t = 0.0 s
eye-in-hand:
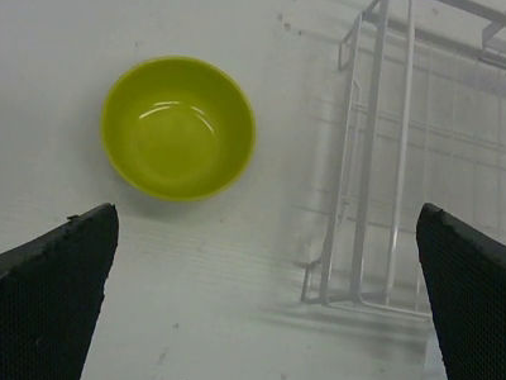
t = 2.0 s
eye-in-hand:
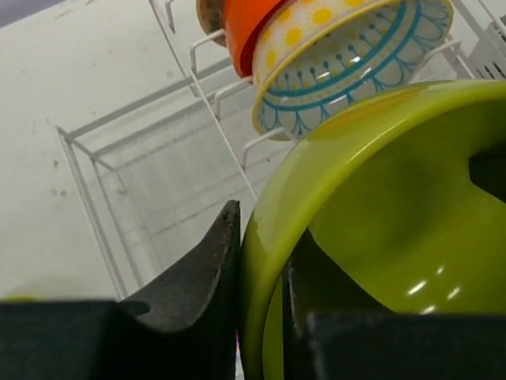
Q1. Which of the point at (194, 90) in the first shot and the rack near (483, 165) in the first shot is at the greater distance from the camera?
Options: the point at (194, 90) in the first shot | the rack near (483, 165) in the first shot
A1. the rack near (483, 165) in the first shot

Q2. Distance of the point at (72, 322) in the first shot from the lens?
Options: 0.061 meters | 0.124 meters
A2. 0.124 meters

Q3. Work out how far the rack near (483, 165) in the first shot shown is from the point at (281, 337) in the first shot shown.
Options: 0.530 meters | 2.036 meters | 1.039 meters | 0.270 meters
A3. 0.270 meters

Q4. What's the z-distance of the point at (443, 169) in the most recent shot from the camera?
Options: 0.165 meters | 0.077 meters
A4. 0.165 meters

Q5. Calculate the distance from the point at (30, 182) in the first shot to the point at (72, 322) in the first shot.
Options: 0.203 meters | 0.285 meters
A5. 0.285 meters

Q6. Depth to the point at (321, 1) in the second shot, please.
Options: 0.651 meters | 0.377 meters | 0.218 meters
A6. 0.218 meters

